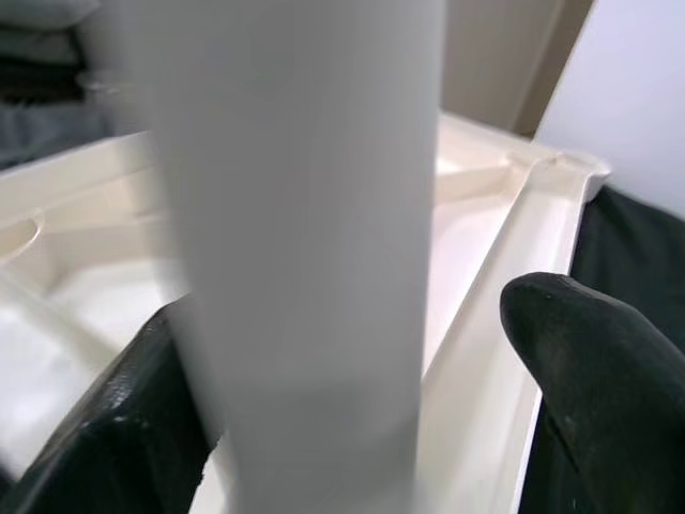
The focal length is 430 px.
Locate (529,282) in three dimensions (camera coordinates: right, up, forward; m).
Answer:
(0.041, -0.007, 0.095)

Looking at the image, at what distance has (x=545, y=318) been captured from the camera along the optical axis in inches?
3.18

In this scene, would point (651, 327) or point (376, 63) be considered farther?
point (651, 327)

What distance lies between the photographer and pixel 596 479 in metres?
0.07

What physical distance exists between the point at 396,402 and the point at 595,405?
0.100 ft

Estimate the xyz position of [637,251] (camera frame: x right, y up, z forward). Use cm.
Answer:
(29.4, 0.1, 43.0)

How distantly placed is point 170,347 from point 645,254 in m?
0.48

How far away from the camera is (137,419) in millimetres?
58

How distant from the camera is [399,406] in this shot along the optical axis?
74 mm

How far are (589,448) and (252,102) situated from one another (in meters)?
0.07

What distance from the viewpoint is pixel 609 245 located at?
439 millimetres

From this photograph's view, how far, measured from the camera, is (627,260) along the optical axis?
1.397ft

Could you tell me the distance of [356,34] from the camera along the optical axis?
44 millimetres

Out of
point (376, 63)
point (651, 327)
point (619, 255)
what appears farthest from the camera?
point (619, 255)

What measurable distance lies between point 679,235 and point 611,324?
1.469 feet

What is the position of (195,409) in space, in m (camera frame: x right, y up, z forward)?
(-0.023, -0.025, 0.068)

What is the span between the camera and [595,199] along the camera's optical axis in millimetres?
467

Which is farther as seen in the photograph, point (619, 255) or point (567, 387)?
point (619, 255)

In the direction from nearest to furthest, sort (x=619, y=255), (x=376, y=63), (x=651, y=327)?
1. (x=376, y=63)
2. (x=651, y=327)
3. (x=619, y=255)

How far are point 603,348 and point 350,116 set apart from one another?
54 millimetres

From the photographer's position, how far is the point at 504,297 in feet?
0.34
